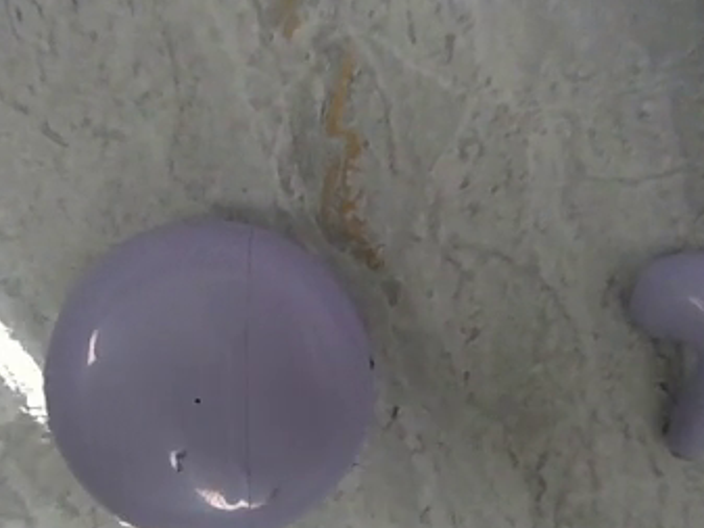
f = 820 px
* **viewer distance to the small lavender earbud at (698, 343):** 12.7 centimetres
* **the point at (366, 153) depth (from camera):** 13.2 centimetres
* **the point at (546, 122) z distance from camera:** 13.3 centimetres
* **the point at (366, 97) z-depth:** 13.1 centimetres
